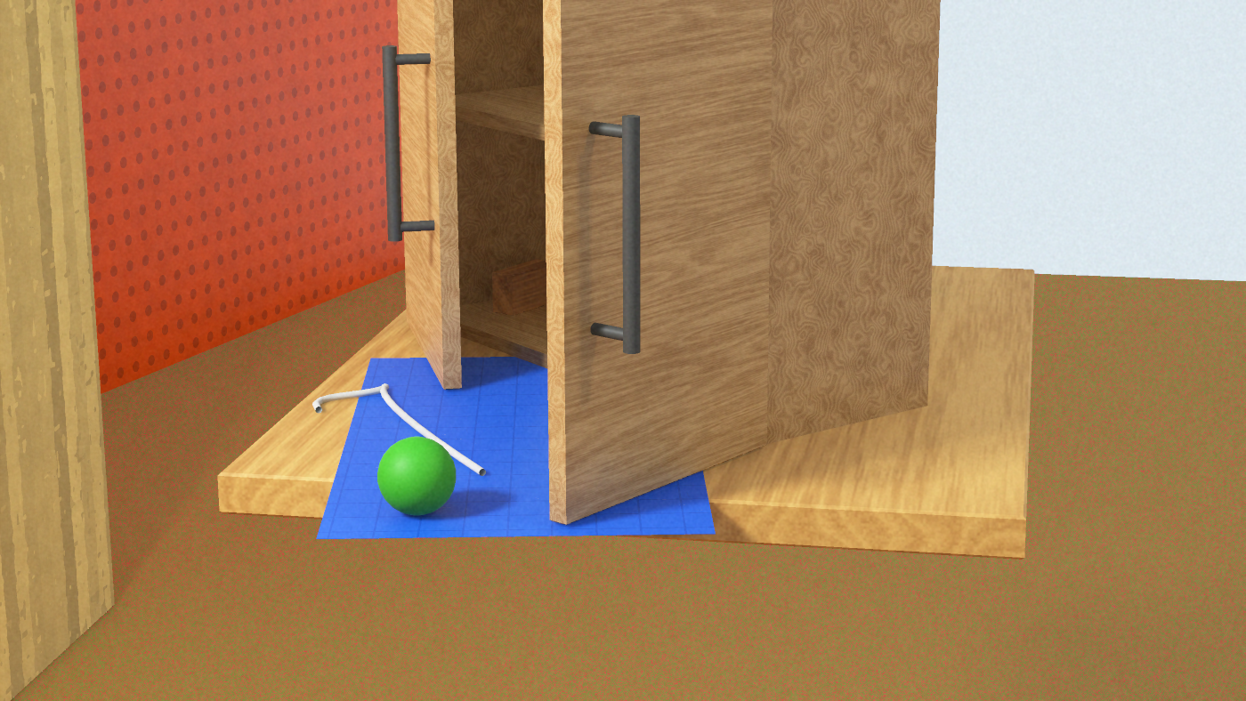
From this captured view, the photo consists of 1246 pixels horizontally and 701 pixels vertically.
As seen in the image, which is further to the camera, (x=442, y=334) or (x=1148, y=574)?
(x=1148, y=574)

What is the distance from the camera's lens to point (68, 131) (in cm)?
354.0

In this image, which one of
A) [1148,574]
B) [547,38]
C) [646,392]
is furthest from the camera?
[1148,574]

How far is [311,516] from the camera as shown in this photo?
155.2cm

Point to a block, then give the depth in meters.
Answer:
(520, 287), 1.931 meters

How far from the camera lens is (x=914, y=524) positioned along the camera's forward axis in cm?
147.6

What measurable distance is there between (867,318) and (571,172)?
0.342 metres

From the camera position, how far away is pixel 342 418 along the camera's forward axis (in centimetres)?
168.0

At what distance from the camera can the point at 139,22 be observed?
5025 mm

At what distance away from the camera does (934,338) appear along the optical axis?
6.224 feet

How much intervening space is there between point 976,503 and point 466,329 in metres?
0.558

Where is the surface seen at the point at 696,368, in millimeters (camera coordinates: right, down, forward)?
(49, 12, 1523)

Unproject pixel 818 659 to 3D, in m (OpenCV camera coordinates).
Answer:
(0.305, 0.483, 3.570)

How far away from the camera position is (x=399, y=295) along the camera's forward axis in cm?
592.0

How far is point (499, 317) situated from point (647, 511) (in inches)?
19.12

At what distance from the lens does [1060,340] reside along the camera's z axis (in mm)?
5456

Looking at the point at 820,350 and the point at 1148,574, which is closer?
the point at 820,350

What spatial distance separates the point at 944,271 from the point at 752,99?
654 mm
